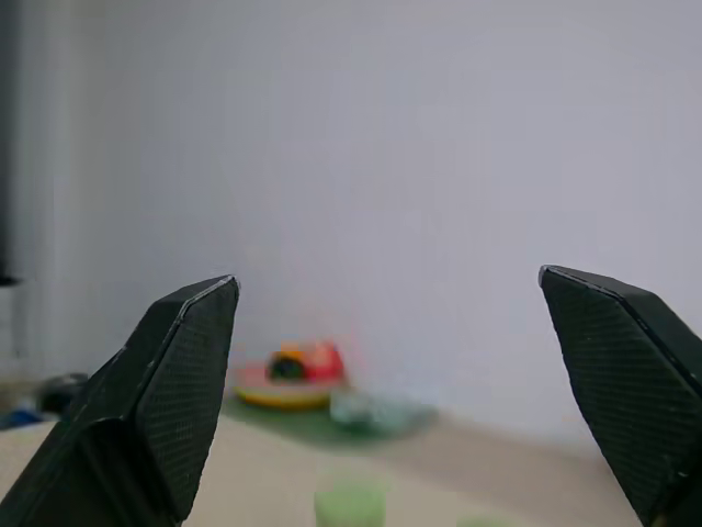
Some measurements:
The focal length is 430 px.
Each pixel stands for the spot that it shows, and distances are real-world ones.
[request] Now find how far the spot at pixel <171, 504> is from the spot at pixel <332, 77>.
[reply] 83.1 cm
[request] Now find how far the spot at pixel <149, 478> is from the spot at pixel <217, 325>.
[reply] 3.2 cm
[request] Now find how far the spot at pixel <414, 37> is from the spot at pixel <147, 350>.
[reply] 81.5 cm
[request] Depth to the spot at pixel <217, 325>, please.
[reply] 8.8 cm
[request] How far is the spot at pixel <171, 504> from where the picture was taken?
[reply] 6.6 cm
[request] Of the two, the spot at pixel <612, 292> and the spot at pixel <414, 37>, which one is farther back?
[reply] the spot at pixel <414, 37>
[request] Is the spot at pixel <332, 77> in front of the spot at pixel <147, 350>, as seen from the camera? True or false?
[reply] false
